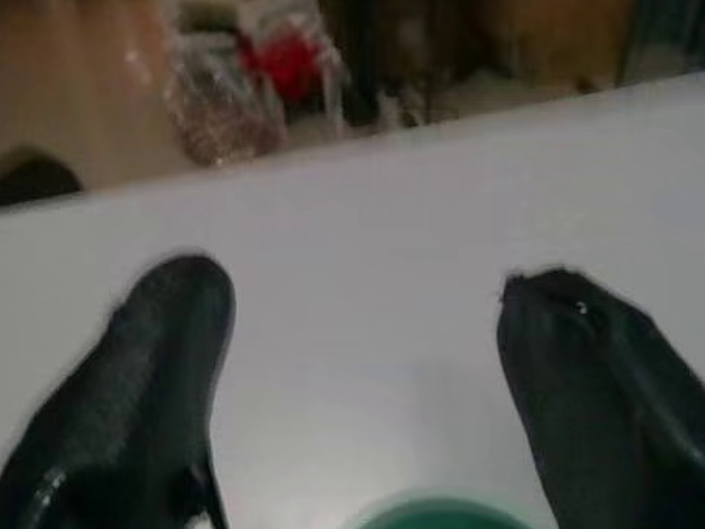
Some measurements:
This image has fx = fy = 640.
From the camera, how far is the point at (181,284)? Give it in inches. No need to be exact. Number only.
3
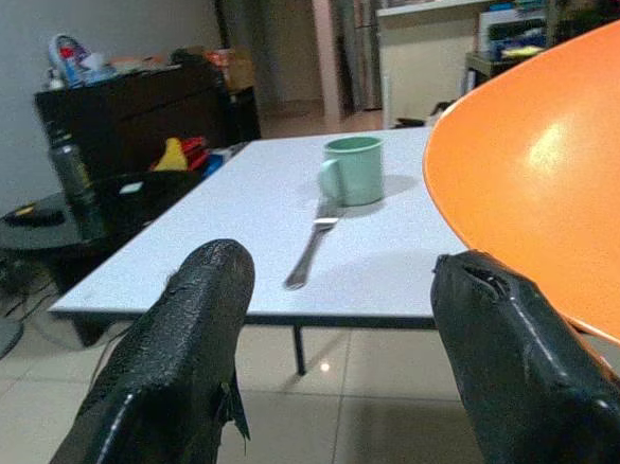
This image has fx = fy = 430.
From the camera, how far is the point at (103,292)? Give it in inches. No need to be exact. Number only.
18
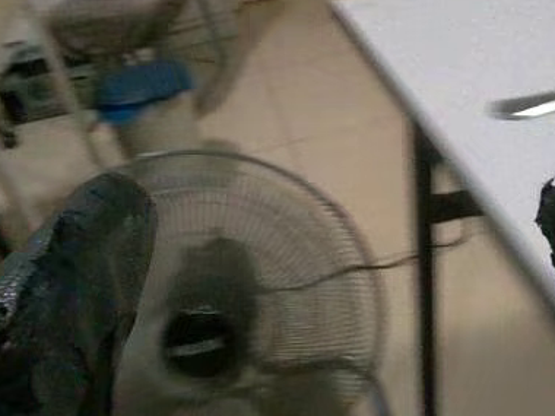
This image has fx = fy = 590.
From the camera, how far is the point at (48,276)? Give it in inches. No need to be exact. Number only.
3
